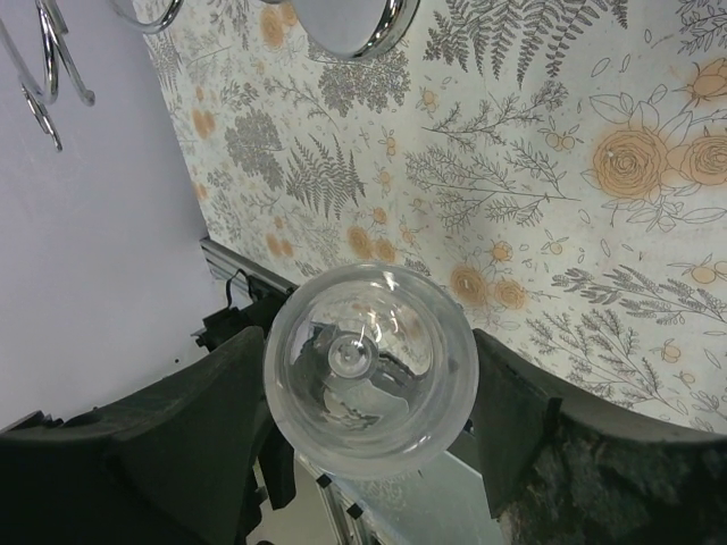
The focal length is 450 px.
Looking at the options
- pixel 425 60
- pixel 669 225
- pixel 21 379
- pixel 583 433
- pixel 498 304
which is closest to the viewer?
pixel 583 433

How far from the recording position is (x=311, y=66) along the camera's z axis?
16.95 inches

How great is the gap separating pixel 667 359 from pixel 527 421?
0.271m

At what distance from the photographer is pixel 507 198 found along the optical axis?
332mm

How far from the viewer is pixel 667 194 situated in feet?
0.826

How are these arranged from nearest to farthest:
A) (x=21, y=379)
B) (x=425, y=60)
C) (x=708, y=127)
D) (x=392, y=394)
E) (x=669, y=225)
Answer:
(x=392, y=394)
(x=708, y=127)
(x=669, y=225)
(x=425, y=60)
(x=21, y=379)

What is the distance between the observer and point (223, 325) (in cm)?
64.2

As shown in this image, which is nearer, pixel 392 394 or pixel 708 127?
pixel 392 394

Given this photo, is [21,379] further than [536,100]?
Yes

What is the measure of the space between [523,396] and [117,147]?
87.3 cm

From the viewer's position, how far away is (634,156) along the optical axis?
256 mm

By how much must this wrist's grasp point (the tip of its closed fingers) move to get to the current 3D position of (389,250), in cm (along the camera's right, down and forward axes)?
(2.3, -4.7, 31.6)

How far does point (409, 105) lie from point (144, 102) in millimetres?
625

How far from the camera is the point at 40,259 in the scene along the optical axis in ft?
2.470

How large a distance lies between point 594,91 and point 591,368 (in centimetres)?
20.2

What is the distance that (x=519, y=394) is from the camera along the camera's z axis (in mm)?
88

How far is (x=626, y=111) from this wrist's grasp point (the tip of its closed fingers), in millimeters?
210

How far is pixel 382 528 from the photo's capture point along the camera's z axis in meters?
0.872

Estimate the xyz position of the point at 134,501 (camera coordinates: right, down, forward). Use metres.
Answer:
(-0.033, 0.032, 0.062)

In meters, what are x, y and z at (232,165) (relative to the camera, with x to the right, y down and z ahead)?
(-0.201, -0.167, 0.659)

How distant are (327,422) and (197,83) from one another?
0.635 meters

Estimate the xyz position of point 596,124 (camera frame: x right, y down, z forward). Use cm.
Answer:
(13.7, -9.2, 26.3)

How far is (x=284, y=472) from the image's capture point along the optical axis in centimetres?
30.7

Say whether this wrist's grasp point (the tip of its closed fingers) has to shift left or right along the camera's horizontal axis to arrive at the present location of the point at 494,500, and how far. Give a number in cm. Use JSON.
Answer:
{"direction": "right", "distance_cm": 3.2}

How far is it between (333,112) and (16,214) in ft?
1.986

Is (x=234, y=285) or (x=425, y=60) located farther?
(x=234, y=285)

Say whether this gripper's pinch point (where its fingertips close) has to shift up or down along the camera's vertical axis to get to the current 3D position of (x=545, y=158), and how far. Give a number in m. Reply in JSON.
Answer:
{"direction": "up", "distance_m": 0.098}
